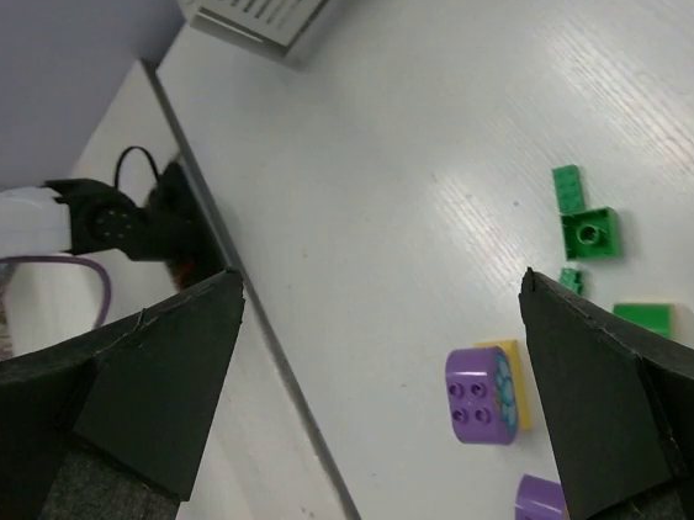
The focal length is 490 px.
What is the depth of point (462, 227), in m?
0.39
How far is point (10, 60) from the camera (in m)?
0.62
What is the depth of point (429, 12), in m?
0.42
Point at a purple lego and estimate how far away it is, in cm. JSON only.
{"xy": [481, 393], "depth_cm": 30.6}
